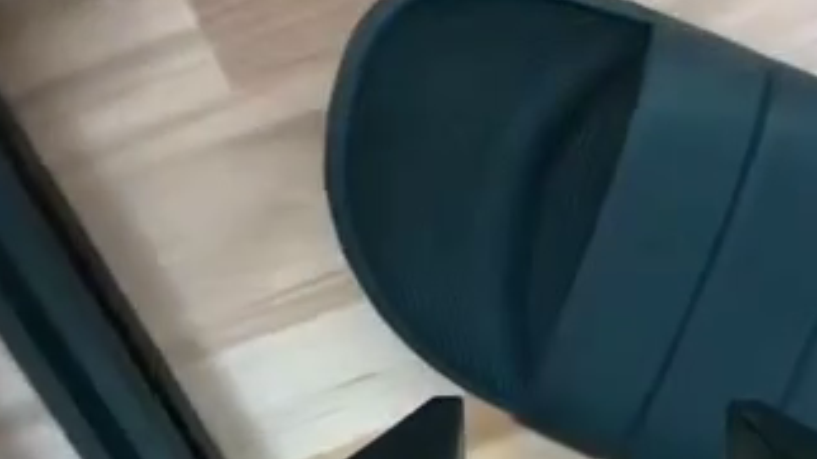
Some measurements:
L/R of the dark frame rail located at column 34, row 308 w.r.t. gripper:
left
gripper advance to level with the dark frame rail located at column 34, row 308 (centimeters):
9
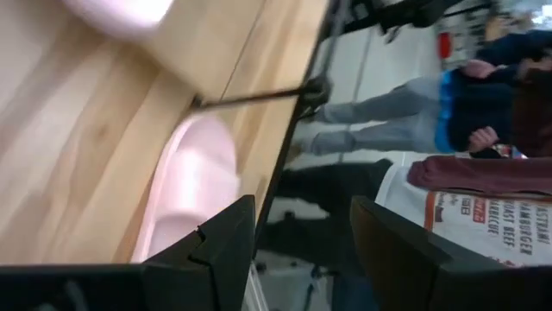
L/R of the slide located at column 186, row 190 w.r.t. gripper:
left
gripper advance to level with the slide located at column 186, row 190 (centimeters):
19
